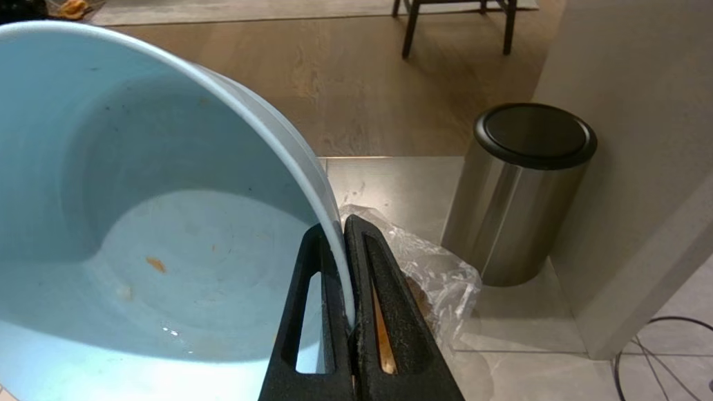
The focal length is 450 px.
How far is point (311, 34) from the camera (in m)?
1.893
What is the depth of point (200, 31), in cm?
197.3
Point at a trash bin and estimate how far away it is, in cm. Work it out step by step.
Pixel: (533, 149)
Endpoints: (463, 169), (564, 215)
Size in pixels = √((564 - 463)² + (215 - 169)²) = 111 px
True size ≈ 19.9 cm
Depth = focal length × true size / size in pixels = 450 × 19.9 / 111 = 80.7 cm
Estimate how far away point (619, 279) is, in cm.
74.3
